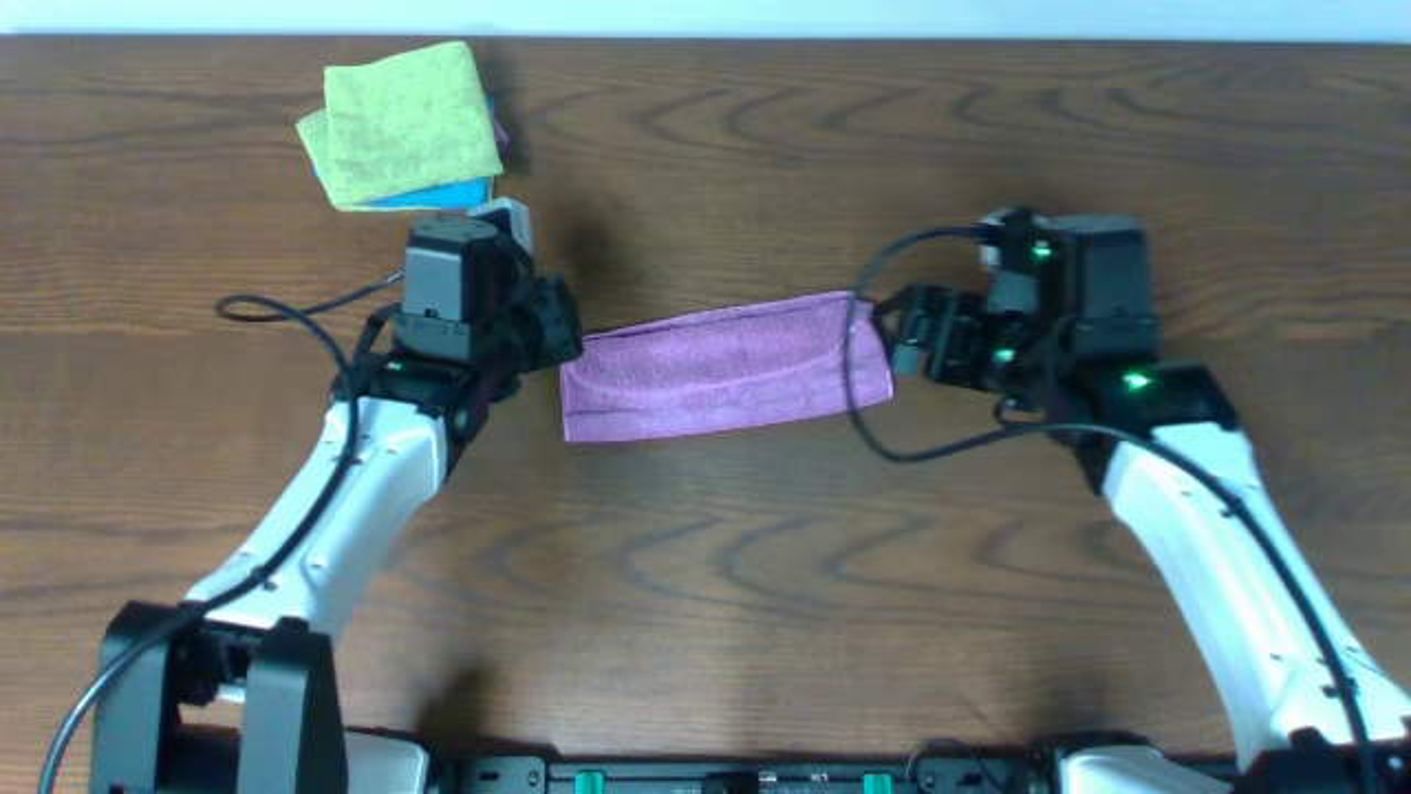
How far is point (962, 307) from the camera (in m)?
0.70
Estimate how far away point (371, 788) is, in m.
0.60
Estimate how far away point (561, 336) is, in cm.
75.5
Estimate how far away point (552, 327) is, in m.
0.76
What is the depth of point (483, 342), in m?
0.69
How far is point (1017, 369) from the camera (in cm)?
67.4
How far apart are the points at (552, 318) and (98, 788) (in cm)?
42.2
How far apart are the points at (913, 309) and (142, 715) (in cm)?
52.0
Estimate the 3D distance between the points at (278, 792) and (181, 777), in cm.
4.9
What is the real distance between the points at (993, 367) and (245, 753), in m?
0.50
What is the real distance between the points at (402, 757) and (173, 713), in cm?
20.5
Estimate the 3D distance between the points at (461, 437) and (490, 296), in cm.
10.5
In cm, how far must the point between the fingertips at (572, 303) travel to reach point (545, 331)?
10.3
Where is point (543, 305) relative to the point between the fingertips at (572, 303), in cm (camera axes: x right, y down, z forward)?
-0.8, 1.1, -10.5
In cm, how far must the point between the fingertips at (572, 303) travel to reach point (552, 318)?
10.6
